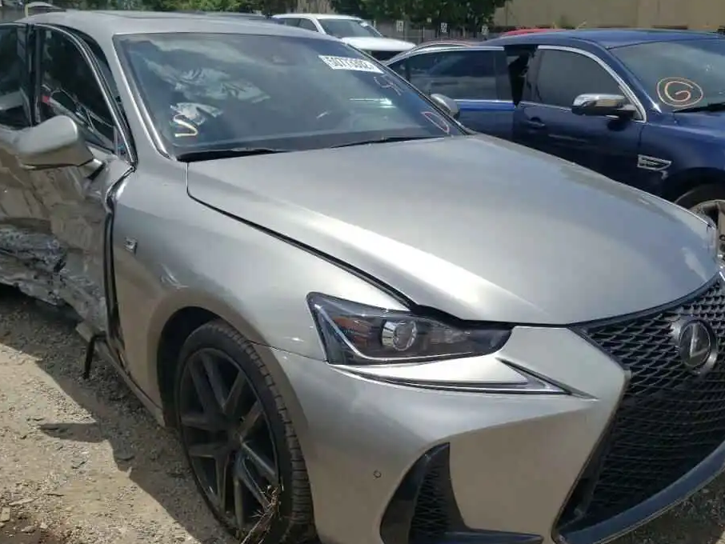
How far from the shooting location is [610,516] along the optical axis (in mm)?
2262

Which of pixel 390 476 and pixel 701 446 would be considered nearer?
pixel 390 476

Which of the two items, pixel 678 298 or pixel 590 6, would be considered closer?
pixel 678 298

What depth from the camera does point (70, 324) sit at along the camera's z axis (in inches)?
179

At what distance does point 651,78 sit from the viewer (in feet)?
17.5

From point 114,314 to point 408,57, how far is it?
477cm

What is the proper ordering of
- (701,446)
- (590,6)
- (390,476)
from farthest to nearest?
(590,6) → (701,446) → (390,476)

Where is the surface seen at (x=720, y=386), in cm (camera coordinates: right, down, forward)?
(106, 34, 246)

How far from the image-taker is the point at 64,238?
138 inches

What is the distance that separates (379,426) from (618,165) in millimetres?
3712

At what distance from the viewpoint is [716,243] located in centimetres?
288

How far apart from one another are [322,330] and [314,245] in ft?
0.96

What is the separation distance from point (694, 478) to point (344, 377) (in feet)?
3.64

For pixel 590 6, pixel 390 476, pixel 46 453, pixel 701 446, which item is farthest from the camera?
pixel 590 6

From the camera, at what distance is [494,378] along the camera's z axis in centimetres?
207

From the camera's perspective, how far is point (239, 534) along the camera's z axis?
101 inches

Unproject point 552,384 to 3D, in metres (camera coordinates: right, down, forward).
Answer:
(0.48, 0.28, 2.07)

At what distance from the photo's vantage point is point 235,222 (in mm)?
2535

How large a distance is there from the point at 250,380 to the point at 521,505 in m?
0.81

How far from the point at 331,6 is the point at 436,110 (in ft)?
169

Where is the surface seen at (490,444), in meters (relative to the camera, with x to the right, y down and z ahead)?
(0.31, 0.43, 2.04)

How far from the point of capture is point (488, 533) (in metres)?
2.13
